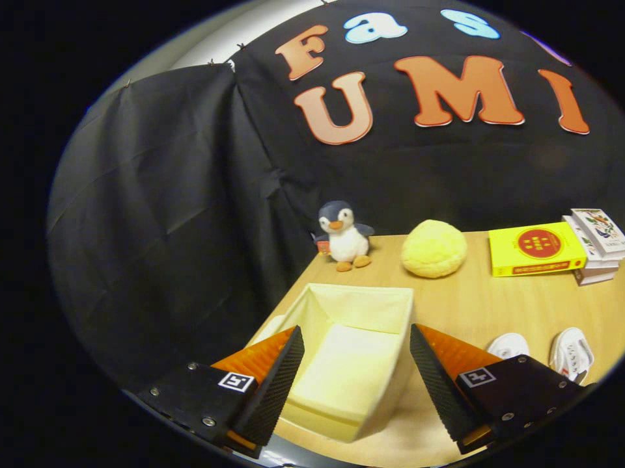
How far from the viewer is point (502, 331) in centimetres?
23.8

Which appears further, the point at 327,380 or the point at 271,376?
the point at 327,380

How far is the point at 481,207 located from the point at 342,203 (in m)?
0.48

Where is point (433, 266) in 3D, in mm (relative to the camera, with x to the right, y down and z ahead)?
(270, 83, 419)

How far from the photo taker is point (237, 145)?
0.89 meters

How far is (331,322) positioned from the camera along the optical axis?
1.379ft

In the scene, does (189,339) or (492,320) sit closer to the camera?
(492,320)

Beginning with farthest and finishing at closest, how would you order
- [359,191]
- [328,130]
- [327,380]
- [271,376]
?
[359,191], [328,130], [327,380], [271,376]

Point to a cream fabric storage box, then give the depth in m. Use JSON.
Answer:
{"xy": [353, 338], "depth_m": 0.379}

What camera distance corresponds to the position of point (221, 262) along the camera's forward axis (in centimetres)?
84.2

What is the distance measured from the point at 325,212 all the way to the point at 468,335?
0.49 meters

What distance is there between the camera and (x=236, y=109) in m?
0.86

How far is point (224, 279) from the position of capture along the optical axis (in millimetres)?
844

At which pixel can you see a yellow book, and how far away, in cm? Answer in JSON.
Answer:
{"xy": [536, 249], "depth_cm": 29.5}

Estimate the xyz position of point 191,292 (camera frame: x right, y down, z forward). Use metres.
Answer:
(-0.491, 0.252, 0.720)

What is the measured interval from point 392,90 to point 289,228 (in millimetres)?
827

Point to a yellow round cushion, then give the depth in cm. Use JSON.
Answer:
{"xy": [433, 247], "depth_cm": 41.7}

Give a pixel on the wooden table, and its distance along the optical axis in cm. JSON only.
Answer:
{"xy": [516, 306], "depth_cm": 26.4}

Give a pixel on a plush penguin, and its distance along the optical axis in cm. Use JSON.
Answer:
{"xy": [345, 235], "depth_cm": 60.0}

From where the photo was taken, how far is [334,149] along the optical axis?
782mm

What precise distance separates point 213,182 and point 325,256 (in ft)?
1.94

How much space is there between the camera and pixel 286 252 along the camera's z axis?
3.562 ft
